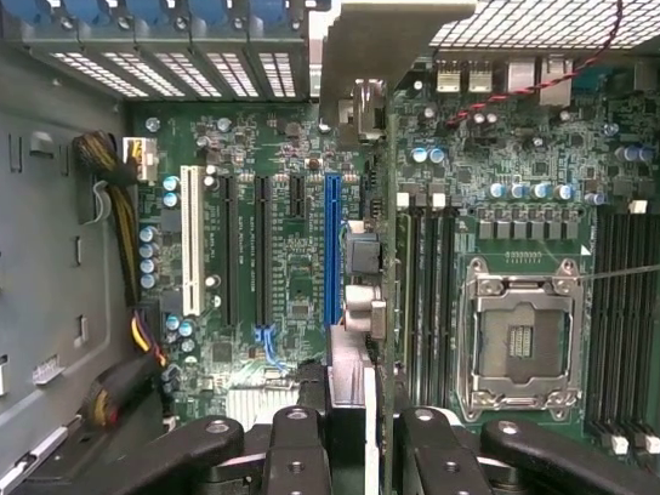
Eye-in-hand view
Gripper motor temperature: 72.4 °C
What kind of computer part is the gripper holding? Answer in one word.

Card

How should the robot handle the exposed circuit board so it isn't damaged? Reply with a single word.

Gently

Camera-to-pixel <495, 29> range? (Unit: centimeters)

I'd estimate 21.0 centimeters.

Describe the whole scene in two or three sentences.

The camera looks down into an open computer case with a green motherboard inside. A black gripper at the bottom holds a circuit card upright over the board, between the expansion slots on the left and the metal-framed processor socket on the right. Bundled cables run along the left side of the case, and a thin red wire crosses the top right.

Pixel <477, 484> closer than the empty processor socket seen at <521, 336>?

Yes

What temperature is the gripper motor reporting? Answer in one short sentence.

The gripper motor is reporting 72.4 °C.

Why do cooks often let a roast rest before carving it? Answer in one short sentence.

Resting helps the meat keep more of its juices when it is cut.

